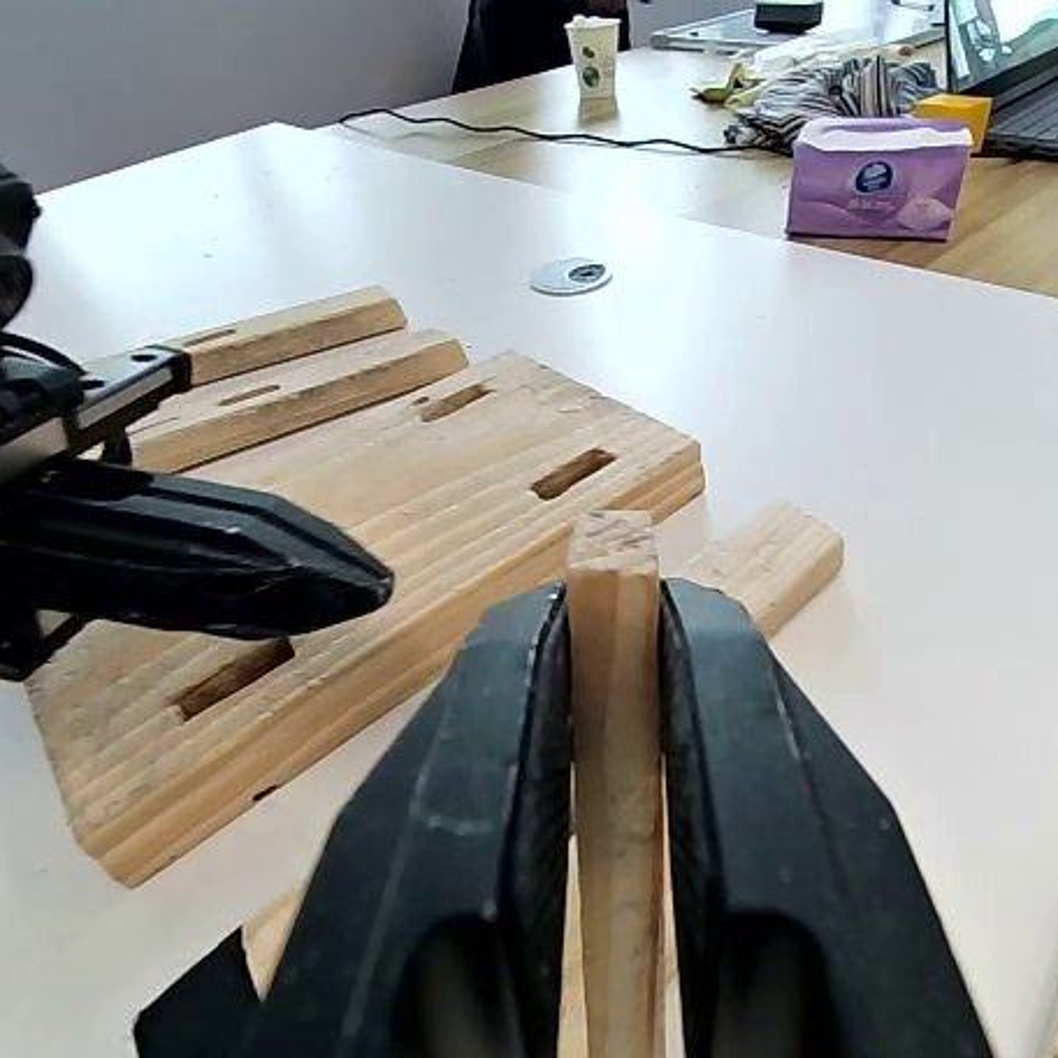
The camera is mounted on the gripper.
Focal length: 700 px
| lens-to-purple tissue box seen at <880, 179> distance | 50.6 centimetres |
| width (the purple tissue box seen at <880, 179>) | 11.5 centimetres |
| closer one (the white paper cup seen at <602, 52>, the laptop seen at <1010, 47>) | the laptop |
